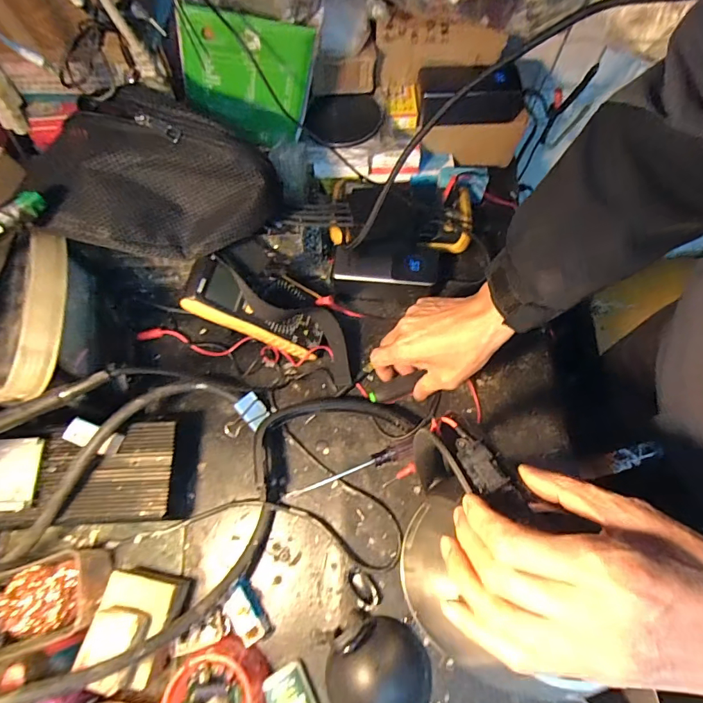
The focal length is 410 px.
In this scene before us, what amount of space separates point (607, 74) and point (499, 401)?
55.9 cm

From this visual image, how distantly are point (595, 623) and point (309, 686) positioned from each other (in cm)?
30.7

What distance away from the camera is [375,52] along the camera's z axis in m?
0.50

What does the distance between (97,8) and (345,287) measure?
1.161 feet

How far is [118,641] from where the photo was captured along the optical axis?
14.13 inches

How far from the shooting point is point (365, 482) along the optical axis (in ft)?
1.51

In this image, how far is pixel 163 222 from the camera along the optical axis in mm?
380

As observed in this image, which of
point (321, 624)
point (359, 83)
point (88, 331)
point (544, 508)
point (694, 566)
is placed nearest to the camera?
point (694, 566)

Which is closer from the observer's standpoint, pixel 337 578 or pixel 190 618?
pixel 190 618

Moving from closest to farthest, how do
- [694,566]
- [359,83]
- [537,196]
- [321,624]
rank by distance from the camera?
[694,566], [537,196], [321,624], [359,83]

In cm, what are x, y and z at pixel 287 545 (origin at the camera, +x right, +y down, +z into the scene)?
(-6.8, 20.7, 43.9)

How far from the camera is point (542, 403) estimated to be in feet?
1.60

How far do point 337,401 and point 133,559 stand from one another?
274 mm

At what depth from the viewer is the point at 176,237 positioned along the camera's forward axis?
38.5 centimetres

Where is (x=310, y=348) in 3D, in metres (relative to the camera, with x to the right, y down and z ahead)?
(-0.050, -0.003, 0.497)

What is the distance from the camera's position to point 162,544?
442mm

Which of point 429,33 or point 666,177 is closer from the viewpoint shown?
point 666,177

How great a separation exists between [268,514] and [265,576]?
0.06 m

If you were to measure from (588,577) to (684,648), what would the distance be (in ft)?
0.15

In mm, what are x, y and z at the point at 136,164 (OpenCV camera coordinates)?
(-188, -163, 359)

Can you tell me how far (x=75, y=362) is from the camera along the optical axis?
17.27 inches

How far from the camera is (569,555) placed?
19.7 cm

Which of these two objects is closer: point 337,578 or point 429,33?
point 337,578
